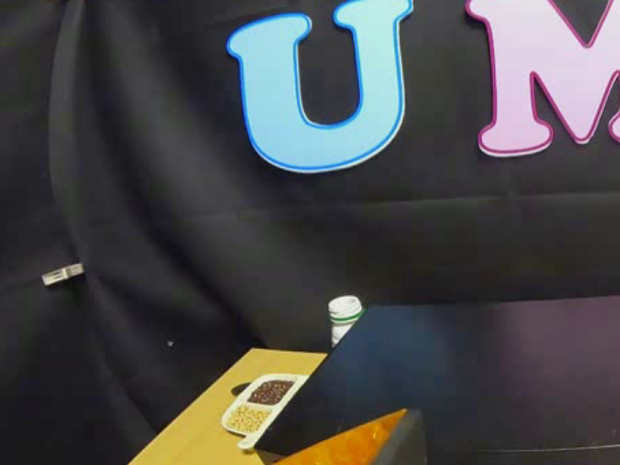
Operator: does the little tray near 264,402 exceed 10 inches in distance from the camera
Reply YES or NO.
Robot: YES
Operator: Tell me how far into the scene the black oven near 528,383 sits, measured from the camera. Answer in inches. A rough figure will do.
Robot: 10 inches
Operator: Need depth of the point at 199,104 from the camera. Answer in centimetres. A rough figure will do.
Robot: 81 centimetres
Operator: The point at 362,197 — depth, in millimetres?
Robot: 738 millimetres
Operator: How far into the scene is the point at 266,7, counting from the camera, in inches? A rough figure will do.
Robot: 28 inches
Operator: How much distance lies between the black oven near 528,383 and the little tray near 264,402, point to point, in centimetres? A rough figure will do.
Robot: 46 centimetres
